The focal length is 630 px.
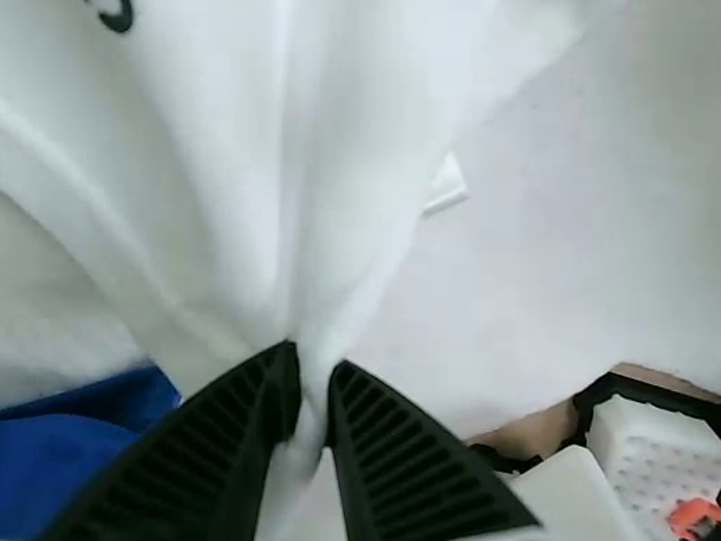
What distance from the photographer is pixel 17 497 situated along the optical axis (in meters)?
0.158

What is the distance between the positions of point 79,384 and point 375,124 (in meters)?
0.114

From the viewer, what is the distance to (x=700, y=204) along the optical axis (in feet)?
0.616

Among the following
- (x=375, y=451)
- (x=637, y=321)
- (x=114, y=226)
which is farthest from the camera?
(x=637, y=321)

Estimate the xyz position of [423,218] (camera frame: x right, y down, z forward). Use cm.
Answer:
(1.7, -1.4, 17.0)

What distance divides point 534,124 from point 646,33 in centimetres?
3.1

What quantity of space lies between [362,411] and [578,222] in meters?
0.098

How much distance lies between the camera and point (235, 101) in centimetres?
12.8

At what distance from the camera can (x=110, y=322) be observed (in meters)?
0.168

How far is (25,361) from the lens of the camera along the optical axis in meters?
0.170

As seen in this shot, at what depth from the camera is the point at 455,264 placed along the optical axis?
0.595 feet

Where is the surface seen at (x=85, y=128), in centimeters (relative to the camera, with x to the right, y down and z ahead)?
(-5.9, -3.0, 13.2)

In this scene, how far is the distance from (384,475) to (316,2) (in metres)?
0.089

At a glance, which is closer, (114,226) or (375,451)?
(375,451)

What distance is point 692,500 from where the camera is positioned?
9.55 inches

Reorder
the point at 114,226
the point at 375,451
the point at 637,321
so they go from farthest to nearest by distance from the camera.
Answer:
the point at 637,321, the point at 114,226, the point at 375,451

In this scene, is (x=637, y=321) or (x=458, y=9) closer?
(x=458, y=9)

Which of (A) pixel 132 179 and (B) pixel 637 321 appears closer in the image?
(A) pixel 132 179

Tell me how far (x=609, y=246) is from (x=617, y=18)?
0.066 m

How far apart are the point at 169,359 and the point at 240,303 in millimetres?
28

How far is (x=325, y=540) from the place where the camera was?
0.799 feet

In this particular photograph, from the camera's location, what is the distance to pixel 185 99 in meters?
0.124

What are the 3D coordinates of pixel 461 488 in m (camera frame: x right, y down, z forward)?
(0.015, 0.032, 0.094)
